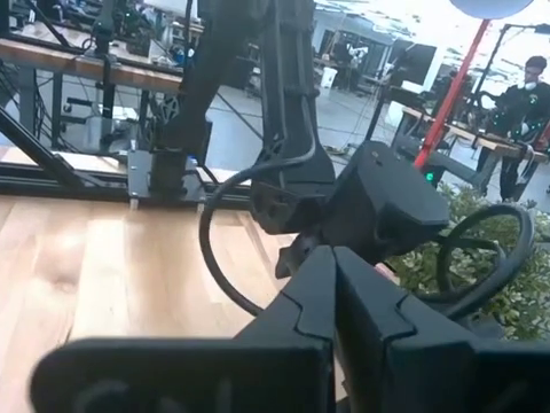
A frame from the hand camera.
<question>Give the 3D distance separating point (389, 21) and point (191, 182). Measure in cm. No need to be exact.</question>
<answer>424</answer>
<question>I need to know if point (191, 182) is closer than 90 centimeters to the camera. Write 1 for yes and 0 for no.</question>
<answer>1</answer>
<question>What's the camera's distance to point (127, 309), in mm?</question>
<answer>404</answer>
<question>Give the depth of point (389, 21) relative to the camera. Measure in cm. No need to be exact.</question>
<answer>409</answer>
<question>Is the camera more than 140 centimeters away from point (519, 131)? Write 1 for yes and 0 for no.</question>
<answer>1</answer>
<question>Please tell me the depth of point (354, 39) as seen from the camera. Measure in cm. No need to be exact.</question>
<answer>433</answer>
